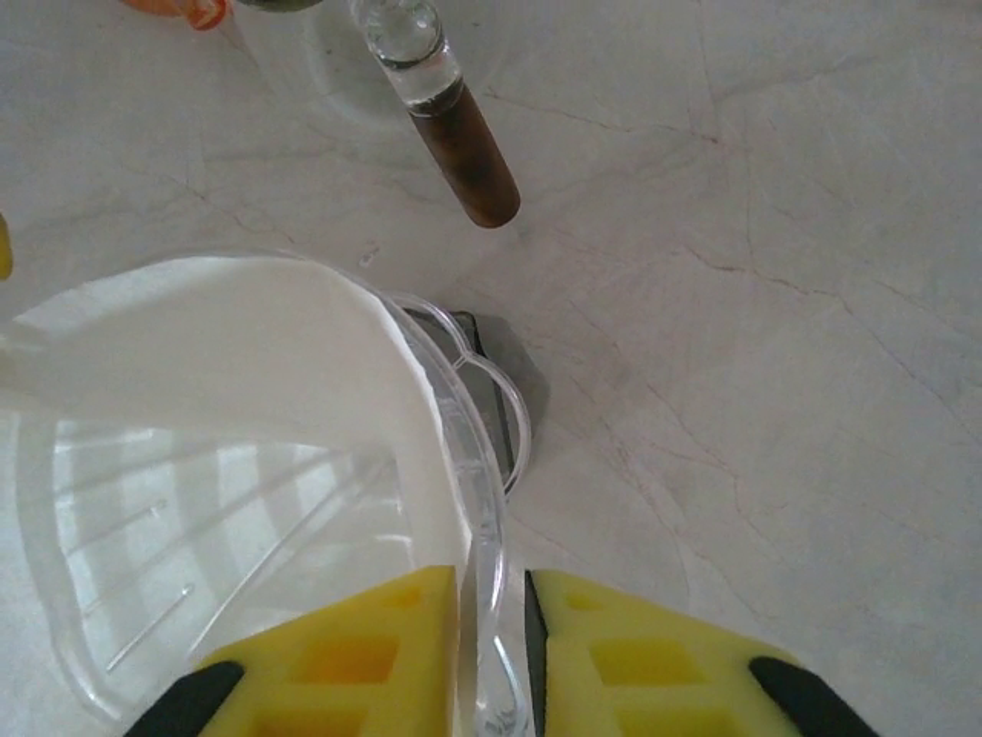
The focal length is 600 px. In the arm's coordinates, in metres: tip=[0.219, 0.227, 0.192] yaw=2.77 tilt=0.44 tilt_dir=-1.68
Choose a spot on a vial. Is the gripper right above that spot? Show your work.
Vial: pixel (453, 131)
Spot straight below the gripper: (541, 436)
Error right in the image ≈ -0.022 m
Error up in the image ≈ 0.108 m
Image right, in the arm's axes = (cos(yaw), sin(yaw)) = (cos(2.77), sin(2.77)) = (-0.932, 0.363)
Image up, in the arm's axes = (-sin(yaw), cos(yaw)) = (-0.363, -0.932)
Move = error right × image right + error up × image up = -0.022 × (-0.932, 0.363) + 0.108 × (-0.363, -0.932) = (-0.019, -0.109) m
New position = tip + move = (0.219, 0.227) + (-0.019, -0.109) = (0.200, 0.118) m
Distance to move = √((-0.019)² + (-0.109)²) = 0.111 m
Lined up (within 0.02 m)? 0.111 ≥ 0.02, so no
